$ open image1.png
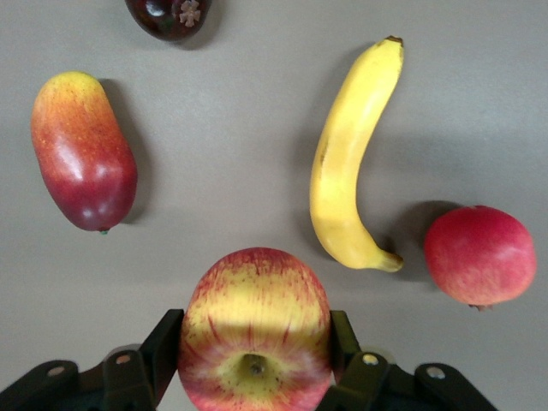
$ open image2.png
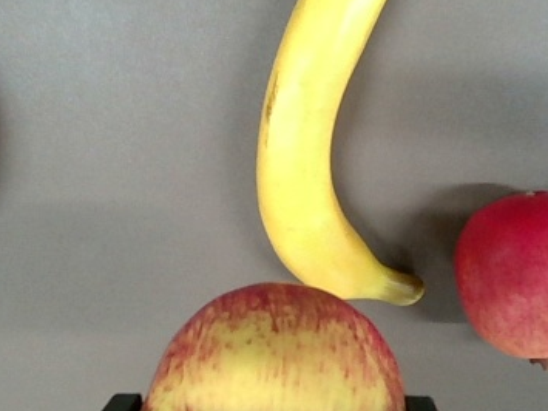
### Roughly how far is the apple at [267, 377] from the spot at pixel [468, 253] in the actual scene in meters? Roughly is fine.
0.17

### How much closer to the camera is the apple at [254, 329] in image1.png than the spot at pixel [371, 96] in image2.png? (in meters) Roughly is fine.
0.17

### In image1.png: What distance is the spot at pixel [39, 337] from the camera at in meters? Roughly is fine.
0.34

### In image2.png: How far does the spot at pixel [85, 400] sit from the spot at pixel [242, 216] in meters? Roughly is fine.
0.15

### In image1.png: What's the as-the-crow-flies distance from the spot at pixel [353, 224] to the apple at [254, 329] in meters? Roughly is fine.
0.16

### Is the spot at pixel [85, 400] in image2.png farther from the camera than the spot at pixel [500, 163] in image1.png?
yes

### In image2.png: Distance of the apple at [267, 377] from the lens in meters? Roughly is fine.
0.13

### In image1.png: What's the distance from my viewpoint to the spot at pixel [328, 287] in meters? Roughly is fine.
0.32

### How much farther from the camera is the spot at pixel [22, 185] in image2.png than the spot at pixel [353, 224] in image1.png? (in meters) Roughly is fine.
0.06

